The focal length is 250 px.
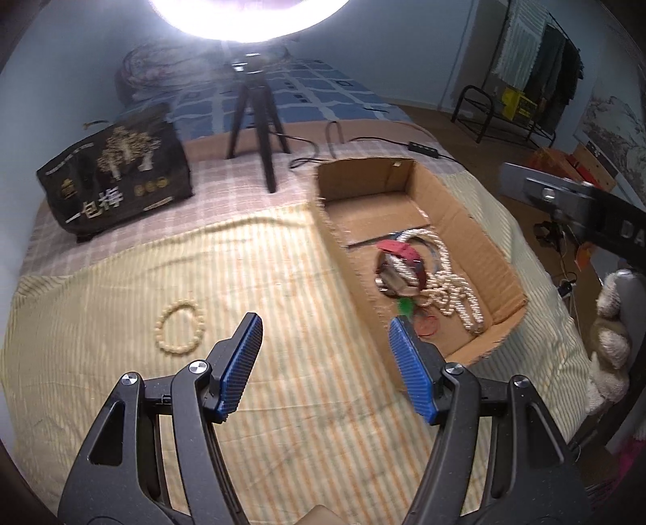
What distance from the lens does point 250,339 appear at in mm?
100

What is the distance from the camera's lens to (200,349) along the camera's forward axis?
0.204 m

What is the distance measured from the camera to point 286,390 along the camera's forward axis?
0.194 metres

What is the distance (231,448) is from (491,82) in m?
2.724

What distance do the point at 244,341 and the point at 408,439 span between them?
190 mm

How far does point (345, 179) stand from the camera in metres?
0.314

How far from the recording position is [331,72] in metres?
0.944

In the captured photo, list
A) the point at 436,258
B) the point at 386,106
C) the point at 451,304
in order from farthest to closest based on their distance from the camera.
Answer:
the point at 386,106 → the point at 436,258 → the point at 451,304

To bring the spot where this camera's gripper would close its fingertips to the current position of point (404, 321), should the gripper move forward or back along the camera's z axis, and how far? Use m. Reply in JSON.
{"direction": "back", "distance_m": 0.024}

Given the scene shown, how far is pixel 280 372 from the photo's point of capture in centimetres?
20.3

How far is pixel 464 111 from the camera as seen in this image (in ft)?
5.704

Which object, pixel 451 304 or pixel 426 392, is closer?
pixel 426 392

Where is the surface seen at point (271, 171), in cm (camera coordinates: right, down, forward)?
(-7.6, -12.2, 34.2)

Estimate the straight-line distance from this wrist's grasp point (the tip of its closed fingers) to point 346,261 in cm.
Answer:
9.5

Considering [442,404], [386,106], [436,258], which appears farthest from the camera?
[386,106]

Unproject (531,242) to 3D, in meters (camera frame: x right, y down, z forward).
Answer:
(0.981, -0.058, 0.870)

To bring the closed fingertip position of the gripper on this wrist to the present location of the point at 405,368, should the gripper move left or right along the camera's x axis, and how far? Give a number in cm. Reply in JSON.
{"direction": "right", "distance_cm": 3.3}

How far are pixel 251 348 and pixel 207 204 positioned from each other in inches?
10.91

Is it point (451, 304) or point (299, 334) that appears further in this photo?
point (451, 304)

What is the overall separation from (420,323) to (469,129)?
1905 millimetres

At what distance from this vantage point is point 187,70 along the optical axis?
2.177ft

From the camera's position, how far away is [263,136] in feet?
1.022

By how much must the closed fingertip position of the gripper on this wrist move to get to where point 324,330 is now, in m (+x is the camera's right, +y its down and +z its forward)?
(0.001, 0.037, 0.101)

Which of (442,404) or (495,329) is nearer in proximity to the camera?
(442,404)

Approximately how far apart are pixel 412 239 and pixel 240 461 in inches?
12.34

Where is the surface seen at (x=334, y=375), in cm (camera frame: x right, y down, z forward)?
(0.9, 10.8, 20.6)

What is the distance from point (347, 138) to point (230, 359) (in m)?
0.479
